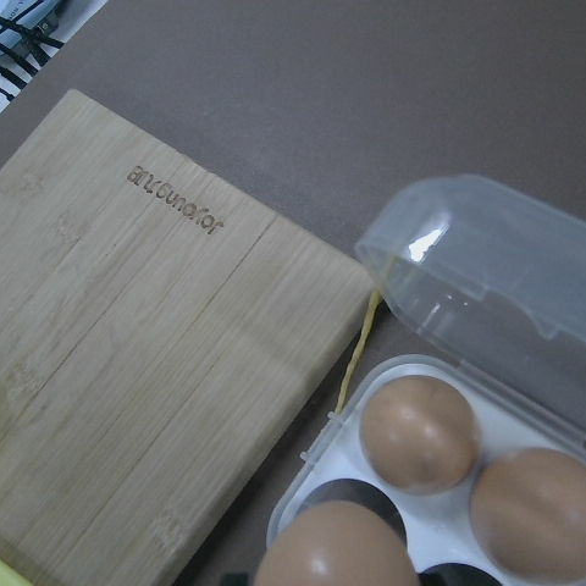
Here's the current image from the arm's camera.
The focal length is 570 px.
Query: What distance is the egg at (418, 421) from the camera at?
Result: 19.2 cm
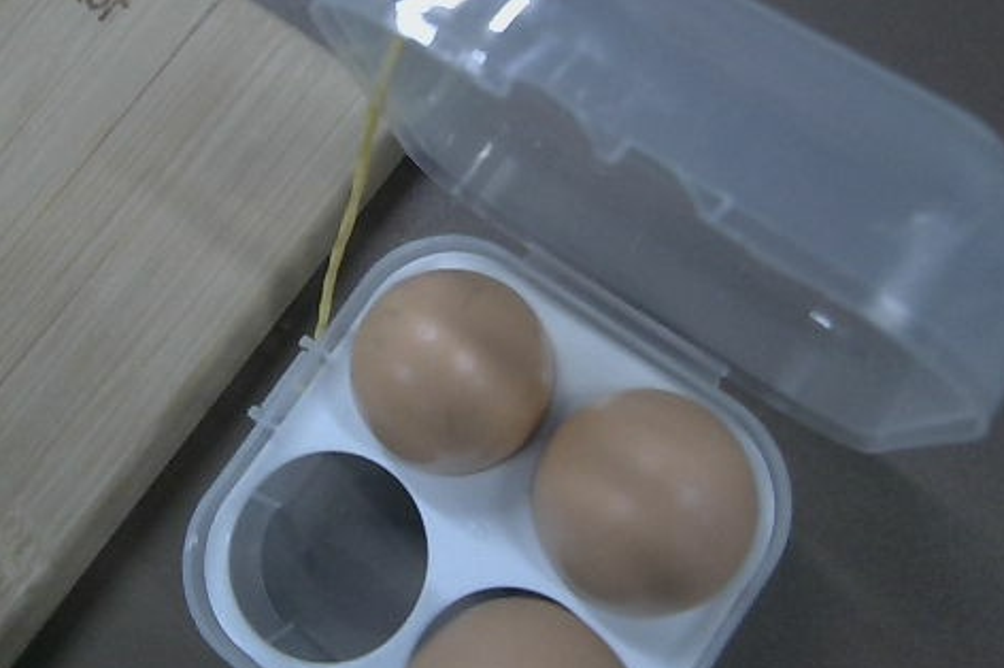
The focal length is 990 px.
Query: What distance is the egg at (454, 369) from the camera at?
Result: 19.2 cm
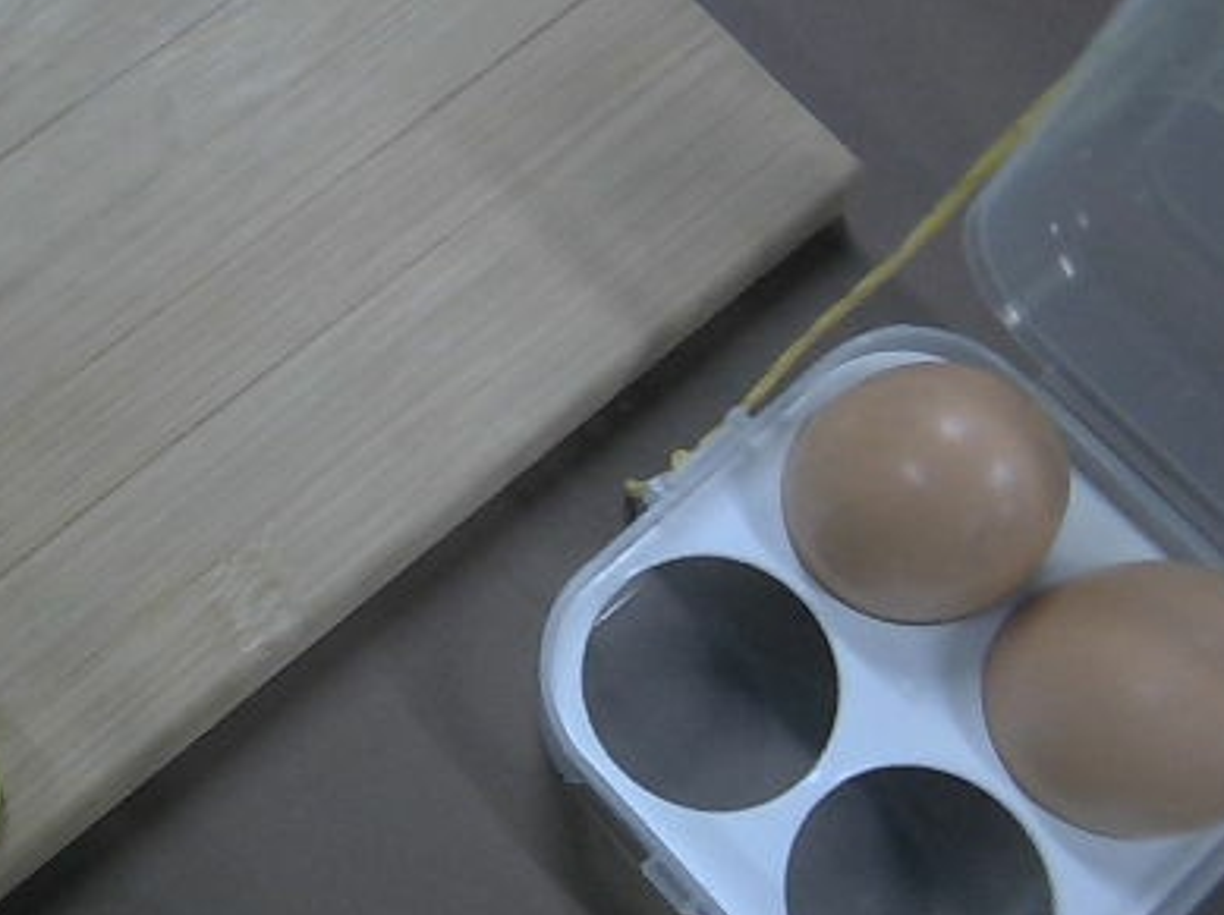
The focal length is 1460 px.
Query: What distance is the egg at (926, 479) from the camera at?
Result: 22.8 cm
